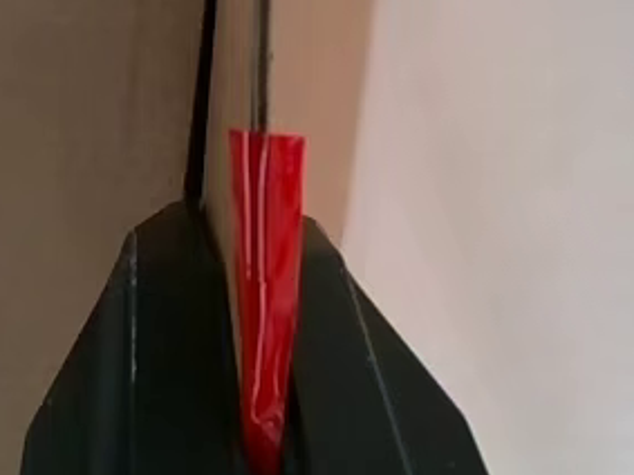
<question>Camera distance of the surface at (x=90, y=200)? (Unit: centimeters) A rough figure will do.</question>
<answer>11 centimeters</answer>
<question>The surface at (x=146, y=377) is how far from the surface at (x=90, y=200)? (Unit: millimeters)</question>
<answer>53 millimeters</answer>
